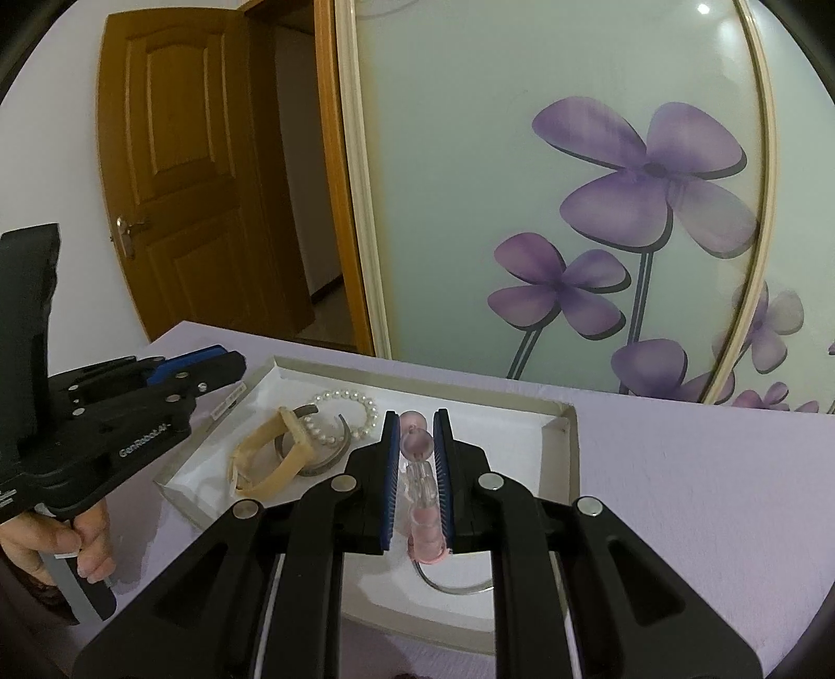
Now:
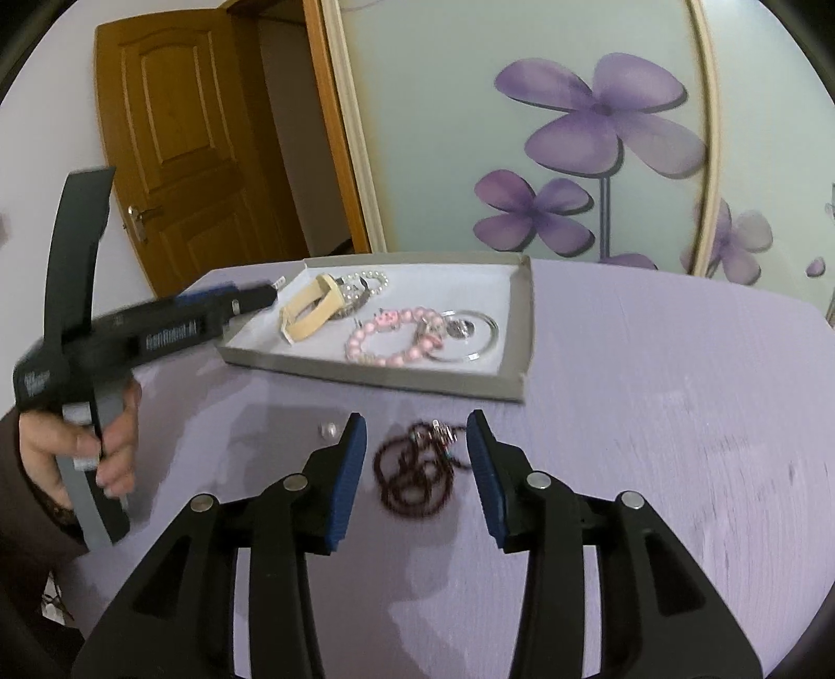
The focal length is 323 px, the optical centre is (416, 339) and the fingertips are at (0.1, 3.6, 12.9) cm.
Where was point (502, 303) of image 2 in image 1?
[532, 462]
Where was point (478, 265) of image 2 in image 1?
[501, 409]
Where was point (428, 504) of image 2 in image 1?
out of view
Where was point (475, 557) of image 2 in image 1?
out of view
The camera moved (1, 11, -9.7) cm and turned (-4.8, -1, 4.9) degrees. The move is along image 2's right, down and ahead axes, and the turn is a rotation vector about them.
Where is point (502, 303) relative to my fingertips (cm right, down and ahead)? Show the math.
Match in image 1: (532, 462)
Lens distortion: too large to triangulate
Depth by eye ~ 30.7 cm
Right of the camera ~ 8.4 cm
Down from the camera ~ -3.5 cm
From the fingertips = (right, down, depth) - fingertips = (8.4, -3.5, 30.7) - (0.1, 3.6, 12.9) = (8.3, -7.1, 17.8) cm
Is that point where the fingertips would close? no
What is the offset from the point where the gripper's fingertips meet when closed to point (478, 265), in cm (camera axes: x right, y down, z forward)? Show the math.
Match in image 1: (501, 409)
Lens distortion: small
With the camera's turn undone = (501, 409) rotated by (4.8, 1, -4.9) degrees = (510, 374)
Parallax in y = 374 - 265 = 109 px
Pixels from centre = 374 - 339 = 35 px
Depth = (focal length * move down - pixels from centre * move ahead) / parallax = (323 * 11 - 35 * (-9.7)) / 109 = (3553 - (-339.5)) / 109 = 3892.5 / 109 = 35.7 cm
Right of the camera ~ 7.1 cm
Down from the camera ~ -8.5 cm
From the fingertips = (right, down, depth) - fingertips = (7.1, -8.5, 35.7) - (0.1, 3.6, 12.9) = (7.0, -12.1, 22.8) cm
Is that point where the fingertips would close? no
